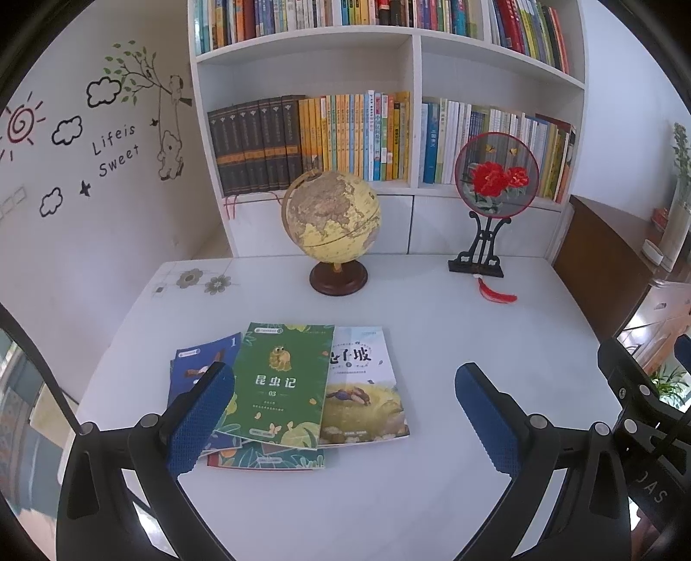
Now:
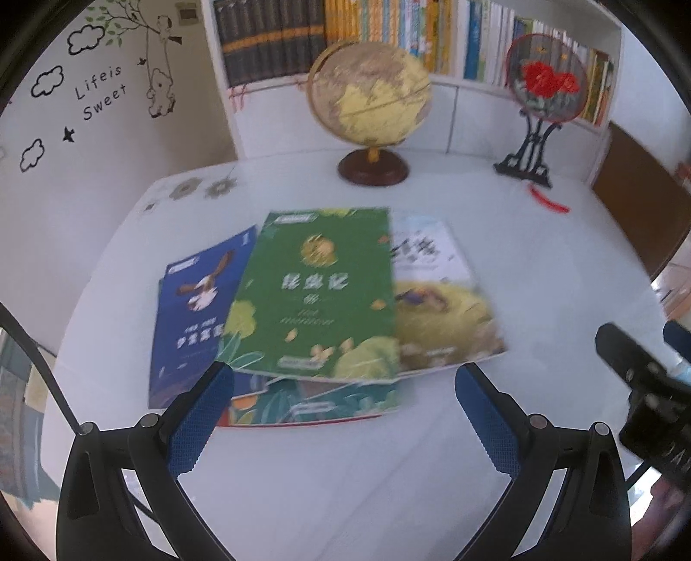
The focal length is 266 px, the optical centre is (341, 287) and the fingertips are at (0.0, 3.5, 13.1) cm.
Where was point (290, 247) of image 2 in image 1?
[263, 354]
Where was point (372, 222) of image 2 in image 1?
[320, 337]
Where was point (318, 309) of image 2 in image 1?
[275, 401]
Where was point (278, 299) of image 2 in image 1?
[252, 391]
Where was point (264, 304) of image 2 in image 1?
[243, 393]
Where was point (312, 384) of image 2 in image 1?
[268, 446]
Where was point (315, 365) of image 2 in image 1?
[270, 435]
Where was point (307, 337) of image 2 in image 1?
[267, 417]
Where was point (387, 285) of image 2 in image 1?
[321, 388]
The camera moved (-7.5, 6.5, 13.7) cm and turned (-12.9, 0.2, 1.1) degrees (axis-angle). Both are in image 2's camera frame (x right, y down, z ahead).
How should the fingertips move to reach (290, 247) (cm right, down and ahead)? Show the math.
Same point in image 1: (263, 354)
Lens distortion: too large to triangulate
Depth by eye ≈ 30.6 cm
Right of the camera ≈ -6.0 cm
Down from the camera ≈ -4.8 cm
Offset = (right, down, depth) − fingertips = (-6.0, -4.8, 30.6) − (0.0, 3.5, 13.1) = (-6.0, -8.3, 17.5) cm
Would the fingertips close on that exact spot? no
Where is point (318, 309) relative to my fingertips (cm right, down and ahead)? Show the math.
Same point in image 1: (275, 401)
Lens distortion: too large to triangulate
Depth by eye ≈ 25.2 cm
Right of the camera = (x − centre x) × depth / focal length = (318 − 341) × 25.2 / 266 = -2.2 cm
Down from the camera = (y − centre y) × depth / focal length = (309 − 287) × 25.2 / 266 = 2.1 cm
Offset = (right, down, depth) − fingertips = (-2.2, 2.1, 25.2) − (0.0, 3.5, 13.1) = (-2.2, -1.4, 12.1) cm
Would the fingertips close on that exact spot? no
